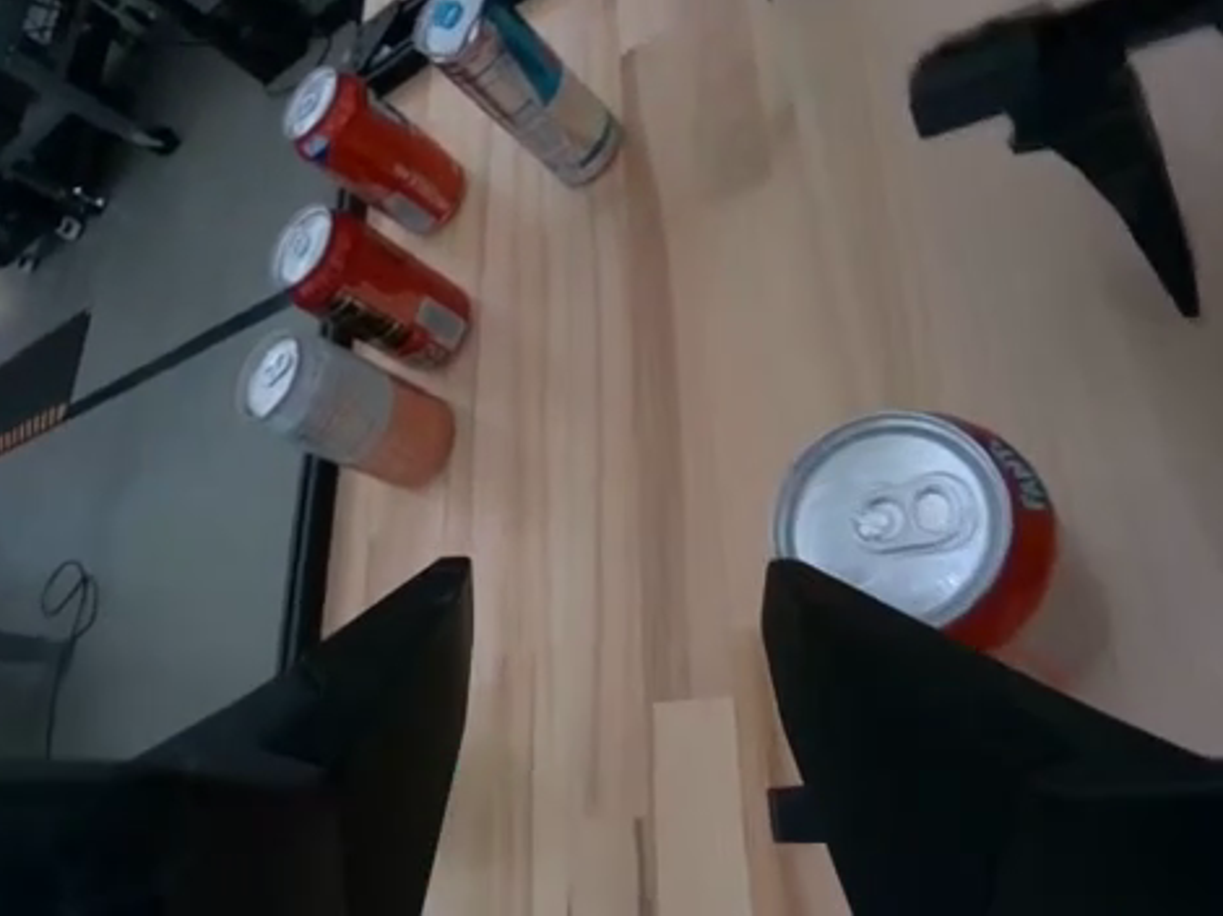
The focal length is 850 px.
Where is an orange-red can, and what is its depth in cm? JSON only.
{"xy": [355, 279], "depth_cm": 49.5}
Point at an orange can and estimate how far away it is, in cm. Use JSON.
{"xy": [349, 134], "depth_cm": 54.7}
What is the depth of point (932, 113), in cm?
23.4
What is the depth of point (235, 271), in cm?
261.7
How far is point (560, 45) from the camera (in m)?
0.613
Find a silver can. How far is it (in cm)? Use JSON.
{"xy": [482, 45], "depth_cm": 45.0}
